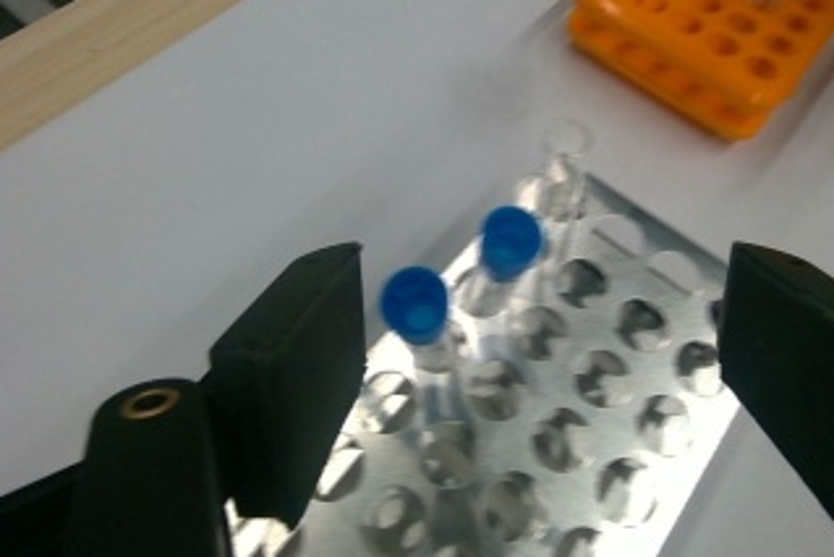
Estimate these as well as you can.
Operator: What's the range from the camera to the orange rack? [centimeters]
Robot: 29.8 cm
Operator: Can you estimate how wide the blue cap at (513, 241) actually is? [centimeters]
Robot: 1.5 cm
Operator: Estimate the camera's range to the blue cap at (513, 241). [centimeters]
Robot: 14.2 cm
